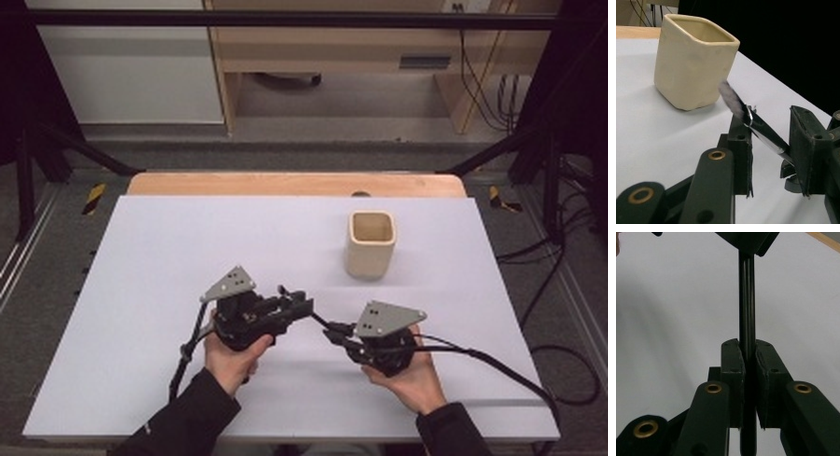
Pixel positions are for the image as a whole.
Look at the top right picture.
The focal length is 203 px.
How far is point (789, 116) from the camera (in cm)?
39.5
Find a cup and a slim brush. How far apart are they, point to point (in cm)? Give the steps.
Cup: at (692, 60), depth ≈ 23.2 cm
Slim brush: at (753, 123), depth ≈ 9.0 cm
Offset in the image plane ≈ 9.3 cm
Depth offset = 23.2 - 9.0 = 14.2 cm
Distance = sqrt(offset in the image plane^2 + depth offset^2) = sqrt(9.3^2 + 14.2^2) = 17.0 cm
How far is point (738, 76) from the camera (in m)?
0.441
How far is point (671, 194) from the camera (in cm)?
6.9
